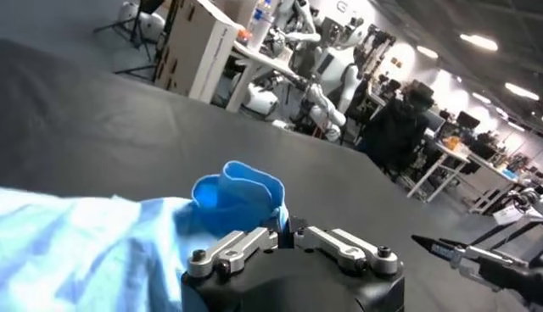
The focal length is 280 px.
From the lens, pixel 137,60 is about 267.9 cm away.
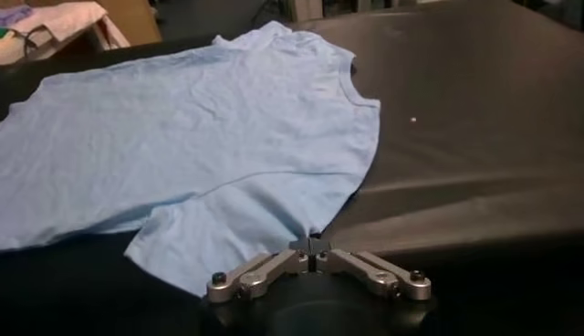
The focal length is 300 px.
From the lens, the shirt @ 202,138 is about 38.7 cm away.
